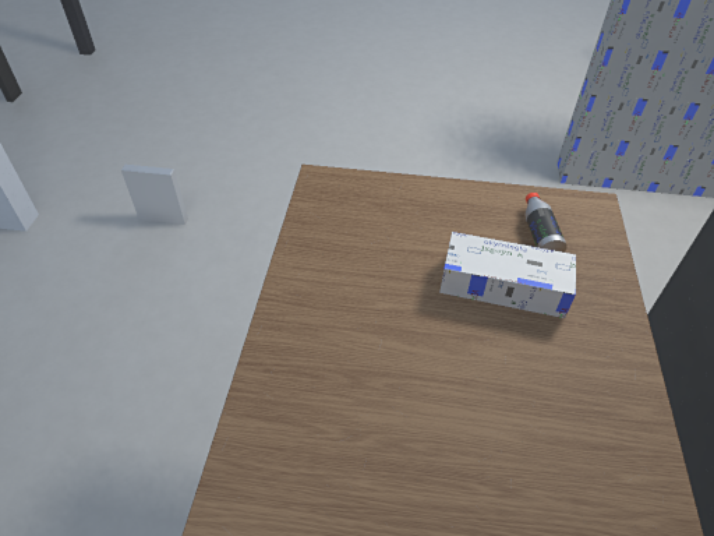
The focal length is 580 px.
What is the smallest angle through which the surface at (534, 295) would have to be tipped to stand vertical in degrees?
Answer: 0
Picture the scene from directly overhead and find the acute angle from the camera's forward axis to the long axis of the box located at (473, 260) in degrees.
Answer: 76
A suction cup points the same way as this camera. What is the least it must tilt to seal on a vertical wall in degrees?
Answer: 48
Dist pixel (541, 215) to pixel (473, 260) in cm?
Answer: 22
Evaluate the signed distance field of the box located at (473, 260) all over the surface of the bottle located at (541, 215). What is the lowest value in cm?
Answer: 4
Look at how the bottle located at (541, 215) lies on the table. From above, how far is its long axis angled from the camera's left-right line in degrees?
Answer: 86
